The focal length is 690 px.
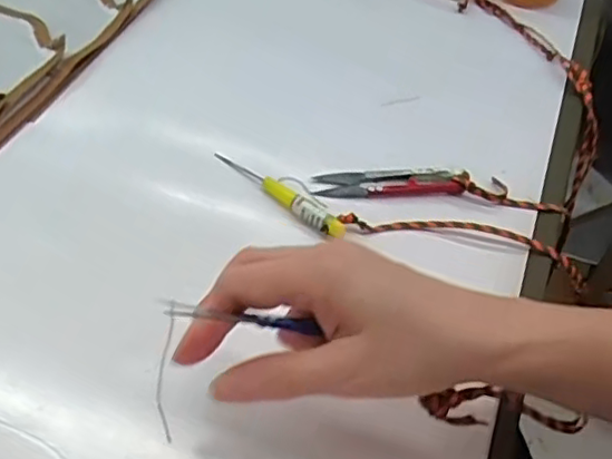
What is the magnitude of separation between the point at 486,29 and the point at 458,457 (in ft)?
1.280

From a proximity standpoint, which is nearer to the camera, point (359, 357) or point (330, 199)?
point (359, 357)

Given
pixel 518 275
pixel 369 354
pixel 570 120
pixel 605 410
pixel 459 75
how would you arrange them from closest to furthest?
1. pixel 369 354
2. pixel 605 410
3. pixel 518 275
4. pixel 570 120
5. pixel 459 75

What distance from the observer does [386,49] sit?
0.617m

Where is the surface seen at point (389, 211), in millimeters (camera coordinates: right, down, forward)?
(54, -12, 444)

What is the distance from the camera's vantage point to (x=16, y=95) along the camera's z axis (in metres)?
0.486

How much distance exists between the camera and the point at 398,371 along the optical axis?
0.268 m

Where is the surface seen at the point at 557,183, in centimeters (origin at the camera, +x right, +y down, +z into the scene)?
(22.3, -4.1, 60.1)

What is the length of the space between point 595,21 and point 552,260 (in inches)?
12.83

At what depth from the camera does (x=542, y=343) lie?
0.883 feet

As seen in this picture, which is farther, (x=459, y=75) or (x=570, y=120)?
(x=459, y=75)

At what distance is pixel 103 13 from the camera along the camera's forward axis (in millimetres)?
572

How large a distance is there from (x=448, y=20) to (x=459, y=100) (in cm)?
6.8

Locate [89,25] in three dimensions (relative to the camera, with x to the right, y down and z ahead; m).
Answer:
(-0.169, -0.160, 0.571)

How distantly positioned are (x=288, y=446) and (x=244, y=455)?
0.021 metres

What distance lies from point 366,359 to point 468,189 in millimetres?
210

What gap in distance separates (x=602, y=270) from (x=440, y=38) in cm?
56.7

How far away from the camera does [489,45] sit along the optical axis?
0.583 meters

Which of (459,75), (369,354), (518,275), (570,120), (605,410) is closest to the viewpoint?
(369,354)

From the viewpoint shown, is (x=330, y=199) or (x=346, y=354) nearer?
(x=346, y=354)

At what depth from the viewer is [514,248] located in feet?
1.368

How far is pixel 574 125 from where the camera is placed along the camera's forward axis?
0.544 meters

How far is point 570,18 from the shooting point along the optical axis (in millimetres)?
618
